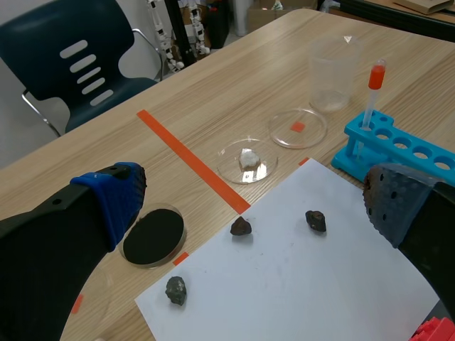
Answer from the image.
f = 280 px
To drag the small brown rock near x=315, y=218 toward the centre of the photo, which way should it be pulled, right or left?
left
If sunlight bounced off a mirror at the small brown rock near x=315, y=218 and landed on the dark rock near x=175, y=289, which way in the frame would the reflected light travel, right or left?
left
